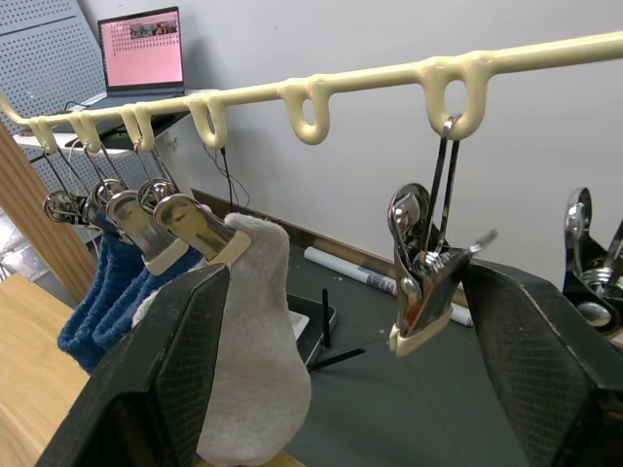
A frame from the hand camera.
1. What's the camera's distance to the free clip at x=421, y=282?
10.4 centimetres
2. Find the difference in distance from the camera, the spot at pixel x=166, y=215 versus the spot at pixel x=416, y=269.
5.9 centimetres
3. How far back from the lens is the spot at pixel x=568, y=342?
6.3 centimetres
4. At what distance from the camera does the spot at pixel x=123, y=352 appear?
6.6 centimetres
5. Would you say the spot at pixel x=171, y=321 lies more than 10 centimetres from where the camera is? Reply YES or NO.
NO
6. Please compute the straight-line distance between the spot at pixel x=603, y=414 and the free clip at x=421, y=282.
5.1 centimetres
